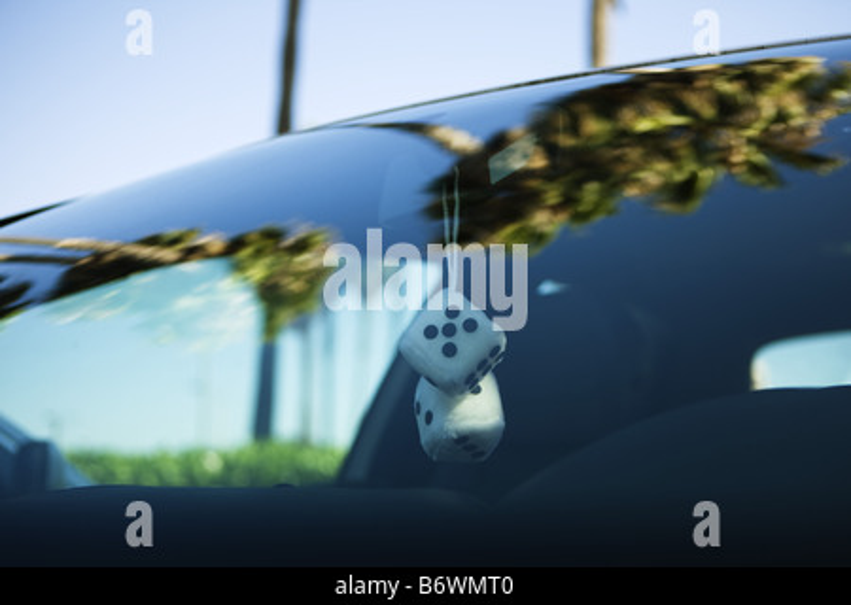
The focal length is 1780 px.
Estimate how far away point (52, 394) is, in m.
1.504
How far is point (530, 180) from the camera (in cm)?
158.1
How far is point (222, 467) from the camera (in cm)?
141.7
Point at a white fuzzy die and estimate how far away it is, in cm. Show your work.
Position in the image: (452, 343)
Endpoints: (416, 316), (488, 371)
Size in pixels = sqrt((488 - 416)^2 + (371 - 316)^2) = 91 px
Real size: about 7.5 cm
Depth = focal length * real size / size in pixels = 1780 * 7.5 / 91 = 146.7 cm
